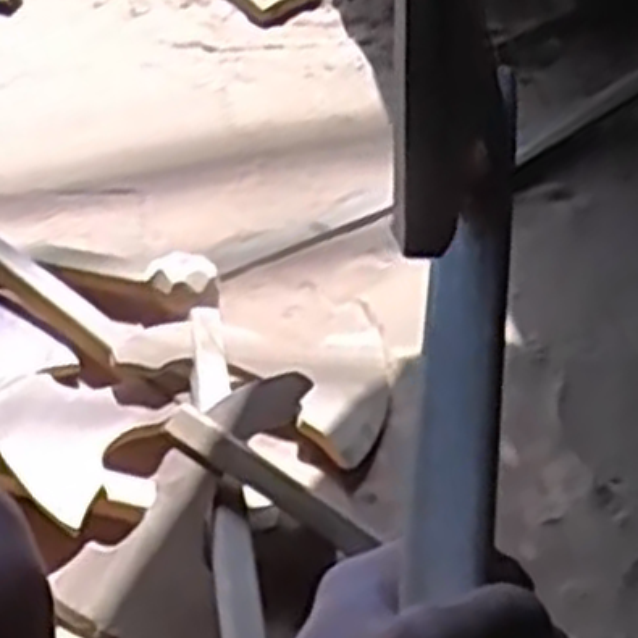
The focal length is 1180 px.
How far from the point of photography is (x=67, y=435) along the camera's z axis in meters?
0.896

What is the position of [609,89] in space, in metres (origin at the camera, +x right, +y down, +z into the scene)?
(0.308, -0.244, 1.275)

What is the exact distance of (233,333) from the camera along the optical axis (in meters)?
1.011

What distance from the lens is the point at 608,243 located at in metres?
1.151

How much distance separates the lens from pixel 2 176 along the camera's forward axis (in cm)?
113.6

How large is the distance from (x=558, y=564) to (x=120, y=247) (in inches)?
18.61

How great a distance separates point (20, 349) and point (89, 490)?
16.5cm

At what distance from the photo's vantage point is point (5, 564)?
0.376m

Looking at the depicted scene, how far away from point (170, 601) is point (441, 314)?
53.4 cm

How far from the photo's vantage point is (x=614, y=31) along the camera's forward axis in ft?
4.326

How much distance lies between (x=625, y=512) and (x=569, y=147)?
1.366 feet

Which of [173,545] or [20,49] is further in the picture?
[20,49]

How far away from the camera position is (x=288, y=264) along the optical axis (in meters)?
1.099

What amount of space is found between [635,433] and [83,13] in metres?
0.745

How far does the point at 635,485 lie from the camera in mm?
994

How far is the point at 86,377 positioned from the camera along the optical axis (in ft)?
3.094

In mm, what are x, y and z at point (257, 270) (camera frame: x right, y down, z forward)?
(-57, -45, 1082)

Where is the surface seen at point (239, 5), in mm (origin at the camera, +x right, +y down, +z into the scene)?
(-91, -359, 1345)

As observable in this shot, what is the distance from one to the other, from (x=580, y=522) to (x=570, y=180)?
38.5 centimetres
